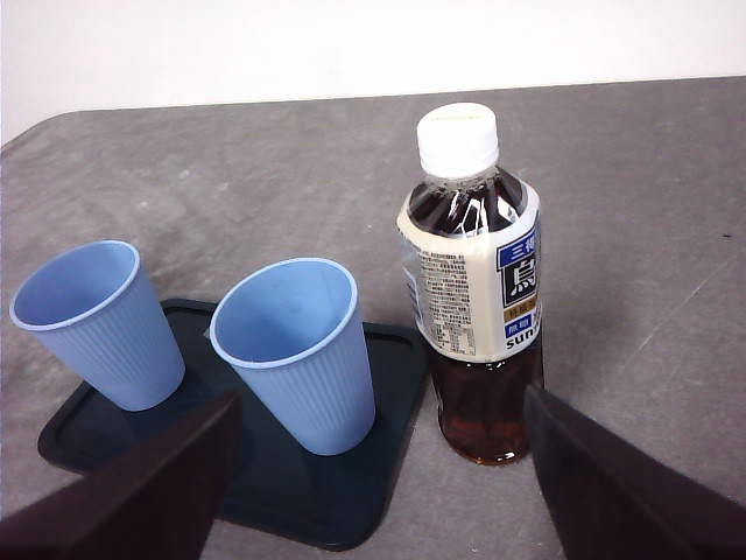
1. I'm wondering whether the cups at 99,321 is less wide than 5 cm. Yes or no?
no
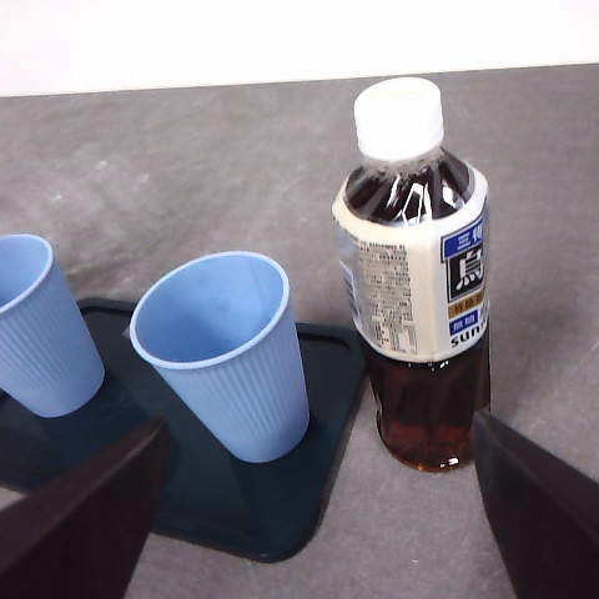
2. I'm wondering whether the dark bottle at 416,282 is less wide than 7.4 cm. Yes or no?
yes
